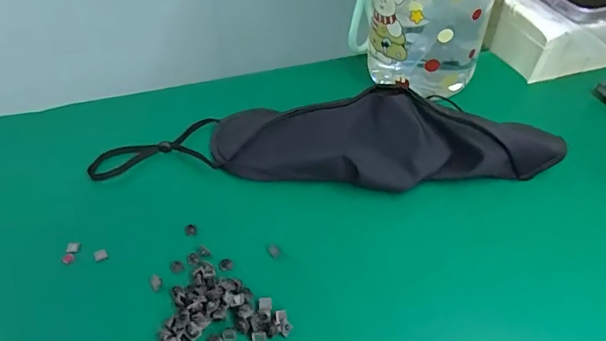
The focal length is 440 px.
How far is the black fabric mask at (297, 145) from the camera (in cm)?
27.5
